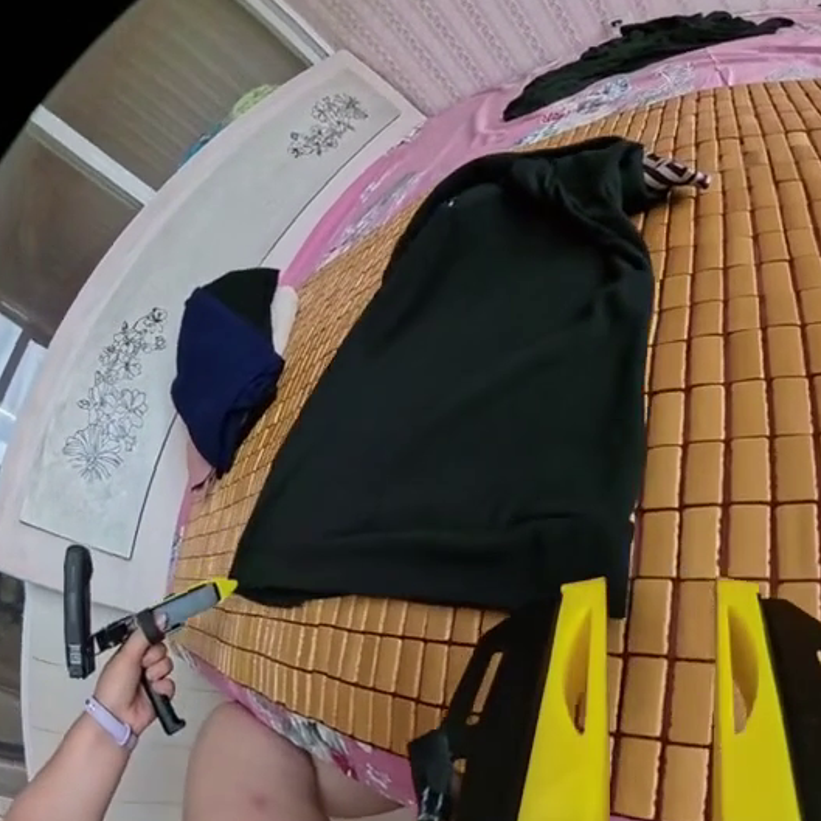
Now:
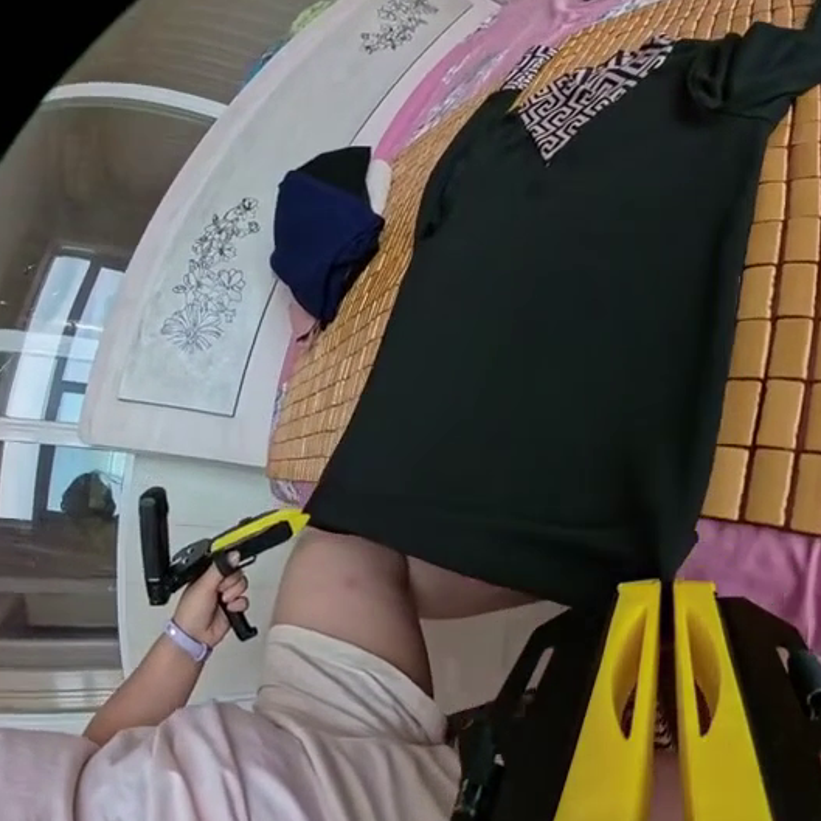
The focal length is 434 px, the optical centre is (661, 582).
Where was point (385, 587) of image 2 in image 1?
[296, 803]
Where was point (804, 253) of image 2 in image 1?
[754, 489]
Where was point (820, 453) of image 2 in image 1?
hidden
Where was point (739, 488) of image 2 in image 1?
[700, 793]
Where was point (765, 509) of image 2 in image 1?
hidden
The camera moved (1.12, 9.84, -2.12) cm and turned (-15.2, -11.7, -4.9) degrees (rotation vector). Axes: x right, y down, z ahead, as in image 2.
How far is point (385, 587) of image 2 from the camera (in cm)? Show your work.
Match in image 1: (296, 803)
Lens distortion: too large to triangulate
Depth ≈ 50.0 cm
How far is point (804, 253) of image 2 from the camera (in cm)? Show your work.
Match in image 1: (754, 489)
Lens distortion: too large to triangulate
Depth ≈ 20.7 cm
